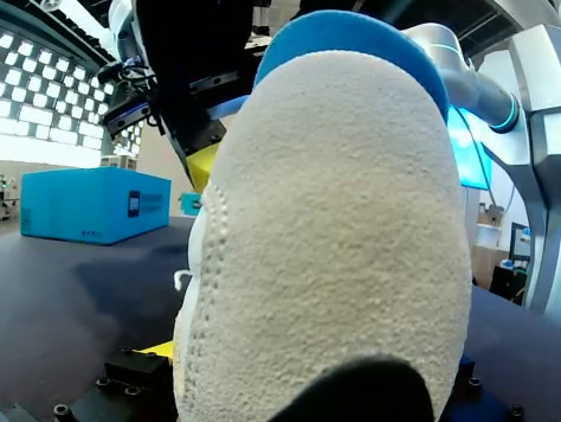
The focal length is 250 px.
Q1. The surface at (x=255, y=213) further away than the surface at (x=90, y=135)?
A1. no

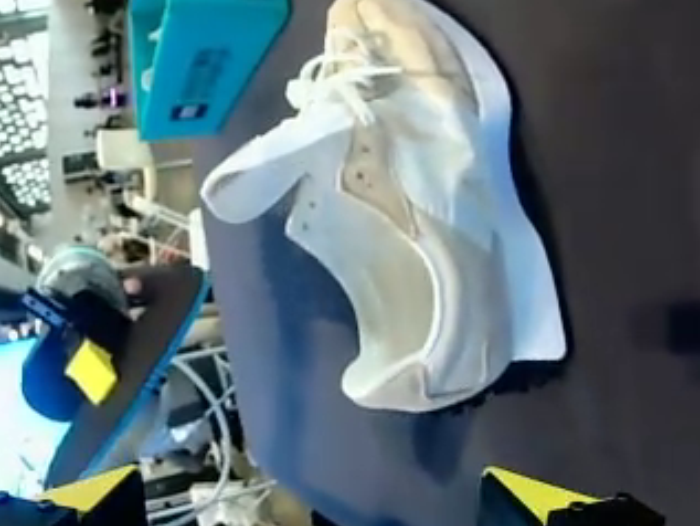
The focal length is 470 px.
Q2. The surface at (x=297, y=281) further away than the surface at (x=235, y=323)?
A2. no

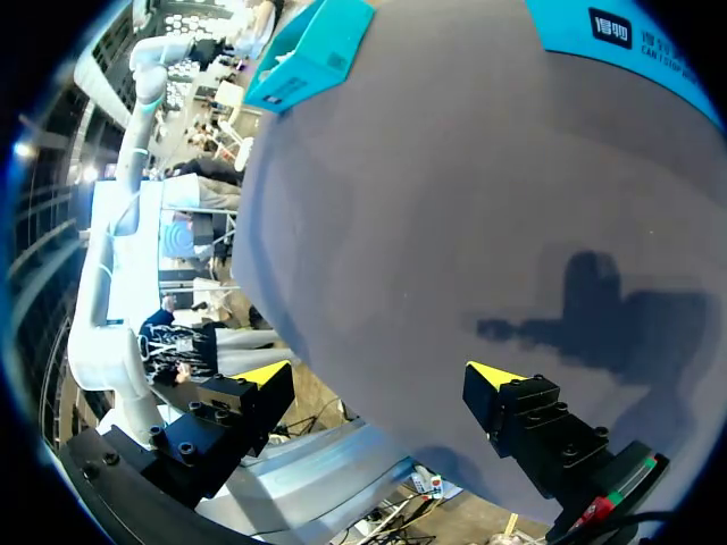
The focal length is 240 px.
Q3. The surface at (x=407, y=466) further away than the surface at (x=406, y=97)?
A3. yes

